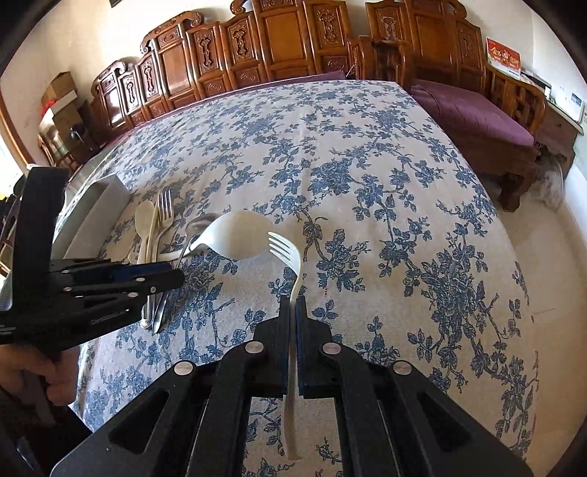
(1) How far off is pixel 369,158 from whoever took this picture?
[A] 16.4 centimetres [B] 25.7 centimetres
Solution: B
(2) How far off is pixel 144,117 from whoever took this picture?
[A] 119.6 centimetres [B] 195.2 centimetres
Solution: A
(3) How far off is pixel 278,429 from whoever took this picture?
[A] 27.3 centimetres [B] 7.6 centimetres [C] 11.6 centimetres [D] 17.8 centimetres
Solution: C
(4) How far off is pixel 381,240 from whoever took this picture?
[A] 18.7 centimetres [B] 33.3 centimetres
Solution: A
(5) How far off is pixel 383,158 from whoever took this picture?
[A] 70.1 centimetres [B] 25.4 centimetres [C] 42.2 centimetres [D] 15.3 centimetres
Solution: B
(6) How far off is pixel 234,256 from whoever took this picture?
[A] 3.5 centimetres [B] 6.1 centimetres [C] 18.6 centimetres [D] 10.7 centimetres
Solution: C
